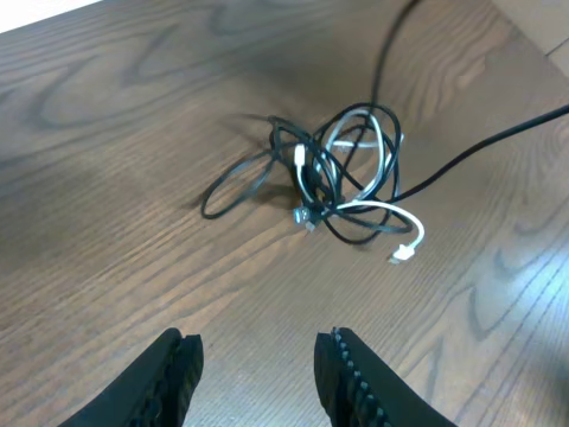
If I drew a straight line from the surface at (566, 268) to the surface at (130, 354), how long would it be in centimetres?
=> 56.0 centimetres
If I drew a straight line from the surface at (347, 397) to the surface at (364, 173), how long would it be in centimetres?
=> 40.8 centimetres
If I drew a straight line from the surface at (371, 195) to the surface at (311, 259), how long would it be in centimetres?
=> 11.3 centimetres
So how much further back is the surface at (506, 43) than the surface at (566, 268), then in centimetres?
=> 17.8 centimetres
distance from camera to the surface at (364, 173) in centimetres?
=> 47.3 centimetres
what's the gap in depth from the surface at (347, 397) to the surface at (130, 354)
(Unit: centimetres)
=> 22.3 centimetres
